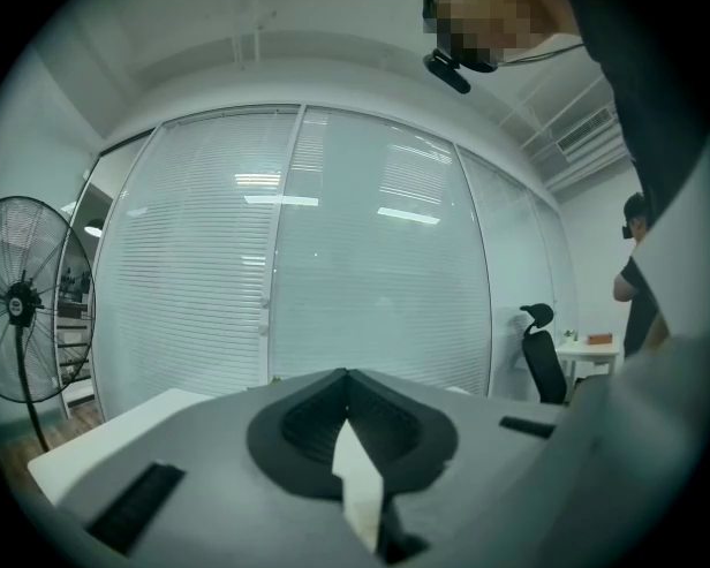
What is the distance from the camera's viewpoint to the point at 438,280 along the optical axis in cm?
73.6

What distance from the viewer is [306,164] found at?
0.67 meters

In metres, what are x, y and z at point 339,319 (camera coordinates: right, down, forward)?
(-0.056, 0.130, 0.619)

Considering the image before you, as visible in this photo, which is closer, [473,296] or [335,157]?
[335,157]

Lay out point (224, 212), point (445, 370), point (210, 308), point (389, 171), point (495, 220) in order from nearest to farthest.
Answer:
point (210, 308) → point (224, 212) → point (445, 370) → point (389, 171) → point (495, 220)

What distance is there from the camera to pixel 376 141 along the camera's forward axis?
30.86 inches

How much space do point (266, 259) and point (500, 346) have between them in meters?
1.27

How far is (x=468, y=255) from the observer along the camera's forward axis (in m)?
0.81

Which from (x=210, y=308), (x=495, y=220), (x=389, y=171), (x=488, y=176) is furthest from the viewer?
(x=488, y=176)

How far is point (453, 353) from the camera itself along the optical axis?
711mm

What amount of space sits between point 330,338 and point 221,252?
51.9cm

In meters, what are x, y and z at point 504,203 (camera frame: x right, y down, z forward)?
(1.122, -0.603, 1.002)

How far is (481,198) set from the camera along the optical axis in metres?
0.92

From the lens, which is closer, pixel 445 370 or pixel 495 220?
pixel 445 370

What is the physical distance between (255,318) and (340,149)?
85.3 centimetres

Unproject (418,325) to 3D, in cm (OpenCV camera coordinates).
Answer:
(26.4, 17.2, 68.6)

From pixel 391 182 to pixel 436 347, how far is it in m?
0.79

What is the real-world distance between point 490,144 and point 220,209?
216.0 centimetres

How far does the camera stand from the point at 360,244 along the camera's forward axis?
67.5cm

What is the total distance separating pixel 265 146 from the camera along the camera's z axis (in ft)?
2.12

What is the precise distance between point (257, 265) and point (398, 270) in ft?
1.78

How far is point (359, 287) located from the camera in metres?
0.65

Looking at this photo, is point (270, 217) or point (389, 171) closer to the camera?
point (270, 217)
